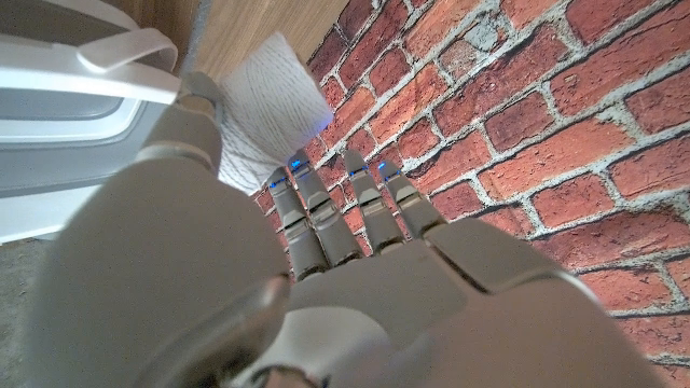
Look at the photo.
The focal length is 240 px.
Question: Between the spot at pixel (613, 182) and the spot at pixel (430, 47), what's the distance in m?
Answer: 0.340 m

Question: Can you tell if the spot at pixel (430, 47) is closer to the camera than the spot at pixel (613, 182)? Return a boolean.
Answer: false

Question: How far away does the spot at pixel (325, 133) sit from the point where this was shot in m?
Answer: 0.644 m

